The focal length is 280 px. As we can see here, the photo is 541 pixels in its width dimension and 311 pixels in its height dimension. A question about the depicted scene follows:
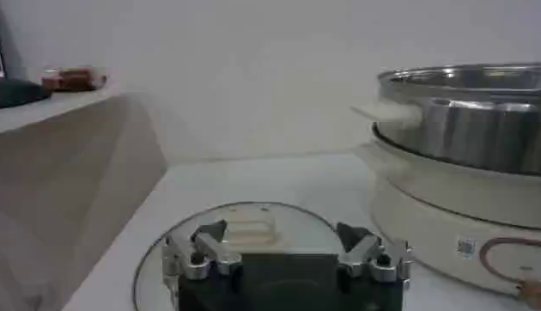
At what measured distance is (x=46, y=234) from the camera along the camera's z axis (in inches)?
31.49

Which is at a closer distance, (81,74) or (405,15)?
(81,74)

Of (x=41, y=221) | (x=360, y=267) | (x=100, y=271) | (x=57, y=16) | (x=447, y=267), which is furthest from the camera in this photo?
(x=41, y=221)

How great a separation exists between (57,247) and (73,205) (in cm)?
15.8

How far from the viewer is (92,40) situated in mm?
638

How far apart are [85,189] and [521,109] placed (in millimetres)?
890

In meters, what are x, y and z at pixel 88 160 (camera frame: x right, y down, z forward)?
(-0.475, 0.012, 0.731)

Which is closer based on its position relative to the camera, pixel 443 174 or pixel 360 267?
pixel 360 267

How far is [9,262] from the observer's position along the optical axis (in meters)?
0.83

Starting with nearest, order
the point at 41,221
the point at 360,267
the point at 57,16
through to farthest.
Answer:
the point at 360,267
the point at 57,16
the point at 41,221

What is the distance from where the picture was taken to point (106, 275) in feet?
1.19

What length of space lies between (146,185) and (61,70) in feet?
1.11

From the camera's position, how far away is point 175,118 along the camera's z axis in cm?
70.1

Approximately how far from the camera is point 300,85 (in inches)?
26.73

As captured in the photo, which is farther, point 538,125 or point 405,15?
point 405,15

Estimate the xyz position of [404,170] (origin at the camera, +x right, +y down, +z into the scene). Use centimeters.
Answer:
(15.8, 1.8, 33.4)

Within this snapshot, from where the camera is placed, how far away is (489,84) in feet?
1.47

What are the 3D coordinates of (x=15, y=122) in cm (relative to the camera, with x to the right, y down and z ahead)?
(-32.7, -4.2, 35.8)

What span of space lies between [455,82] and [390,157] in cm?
22.2

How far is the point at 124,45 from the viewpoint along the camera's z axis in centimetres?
64.3

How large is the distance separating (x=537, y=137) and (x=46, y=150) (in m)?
0.93

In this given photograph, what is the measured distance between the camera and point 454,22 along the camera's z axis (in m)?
0.64

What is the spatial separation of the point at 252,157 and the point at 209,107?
0.543ft
